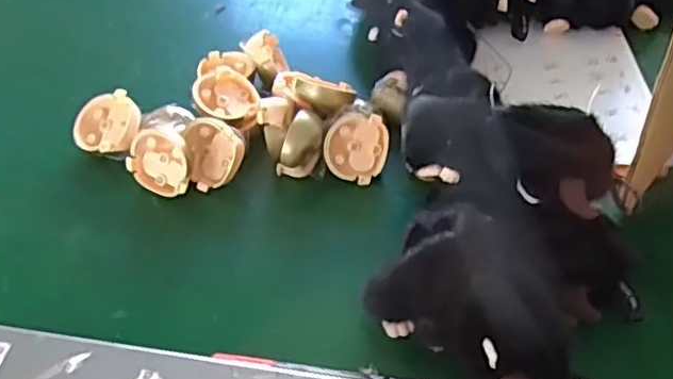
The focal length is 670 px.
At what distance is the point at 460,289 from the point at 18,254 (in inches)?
11.85

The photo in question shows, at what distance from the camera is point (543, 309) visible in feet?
1.300

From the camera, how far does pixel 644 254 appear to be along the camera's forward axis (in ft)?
1.510

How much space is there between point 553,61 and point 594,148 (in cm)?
18.8

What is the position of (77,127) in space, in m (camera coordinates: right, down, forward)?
(-0.196, -0.047, 0.520)

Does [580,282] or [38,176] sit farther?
[38,176]

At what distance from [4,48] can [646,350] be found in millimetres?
580

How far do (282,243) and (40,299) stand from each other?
0.164 meters

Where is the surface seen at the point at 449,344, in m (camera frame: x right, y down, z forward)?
(0.067, 0.091, 0.389)

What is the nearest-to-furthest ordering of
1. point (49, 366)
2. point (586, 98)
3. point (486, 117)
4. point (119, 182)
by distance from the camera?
point (49, 366)
point (486, 117)
point (119, 182)
point (586, 98)

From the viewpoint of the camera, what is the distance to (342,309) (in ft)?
1.499

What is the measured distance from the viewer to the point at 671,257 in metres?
0.459

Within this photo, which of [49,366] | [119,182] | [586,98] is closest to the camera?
[49,366]

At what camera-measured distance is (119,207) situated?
0.491 metres

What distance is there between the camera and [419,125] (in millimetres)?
459

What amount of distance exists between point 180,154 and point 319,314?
0.492 ft

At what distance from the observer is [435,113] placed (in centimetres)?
44.8

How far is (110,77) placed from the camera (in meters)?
0.589

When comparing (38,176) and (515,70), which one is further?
(515,70)

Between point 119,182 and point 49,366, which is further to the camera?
point 119,182

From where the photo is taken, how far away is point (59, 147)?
528mm

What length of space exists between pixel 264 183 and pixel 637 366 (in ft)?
0.951

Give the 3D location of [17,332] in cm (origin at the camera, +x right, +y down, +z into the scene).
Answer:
(-18.6, 8.4, 39.9)
